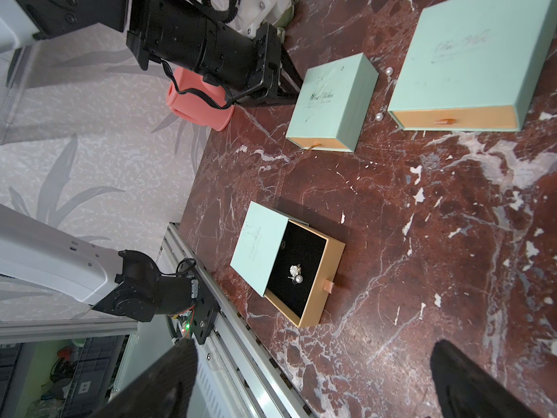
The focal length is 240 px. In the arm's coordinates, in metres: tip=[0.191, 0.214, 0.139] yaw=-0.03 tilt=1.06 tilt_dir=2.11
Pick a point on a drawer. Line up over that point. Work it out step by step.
Drawer: pixel (316, 304)
Where the gripper would land: (429, 331)
Offset right in the picture ≈ -0.102 m
Offset up in the picture ≈ 0.018 m
Picture right, in the arm's axes = (cos(yaw), sin(yaw)) = (cos(-0.03), sin(-0.03)) = (1.000, -0.030)
Picture up, in the arm's axes = (-sin(yaw), cos(yaw)) = (0.030, 1.000)
Move = offset right * picture right + offset up * picture up = -0.102 * (1.000, -0.030) + 0.018 * (0.030, 1.000) = (-0.101, 0.021) m
Target = tip + move = (0.191, 0.214) + (-0.101, 0.021) = (0.090, 0.235) m
Distance to move = sqrt((-0.101)^2 + 0.021^2) = 0.103 m
Already lined up (within 0.02 m)? 0.103 >= 0.02, so no
